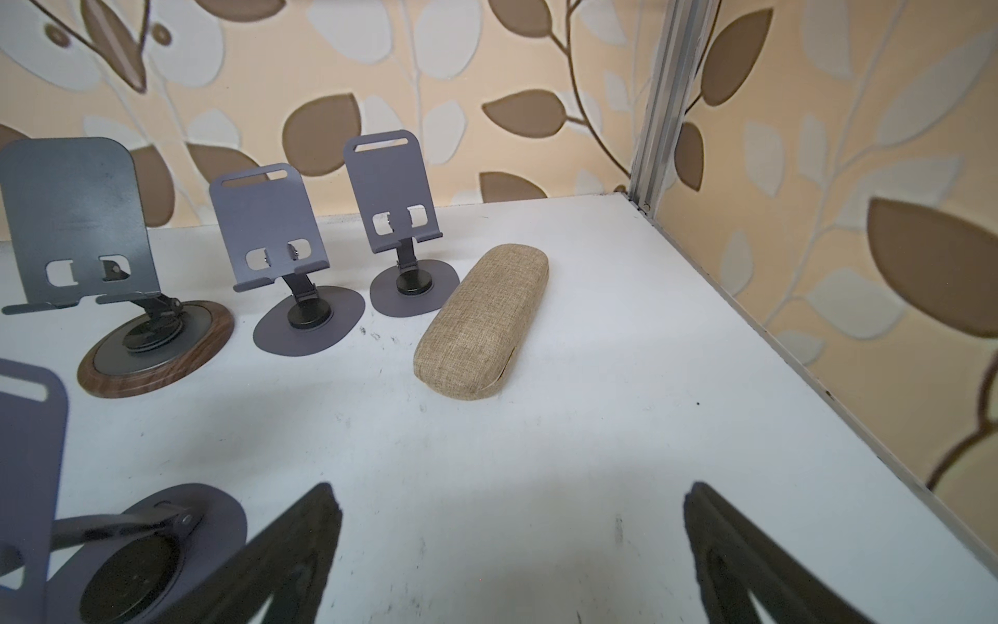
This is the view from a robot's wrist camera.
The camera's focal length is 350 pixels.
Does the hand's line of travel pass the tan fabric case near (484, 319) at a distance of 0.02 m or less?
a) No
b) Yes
a
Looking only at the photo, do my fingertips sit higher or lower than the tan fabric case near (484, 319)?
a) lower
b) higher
a
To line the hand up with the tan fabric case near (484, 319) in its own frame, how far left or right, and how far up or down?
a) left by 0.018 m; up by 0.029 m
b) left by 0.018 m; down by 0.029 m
b
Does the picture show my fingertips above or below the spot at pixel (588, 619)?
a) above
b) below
a
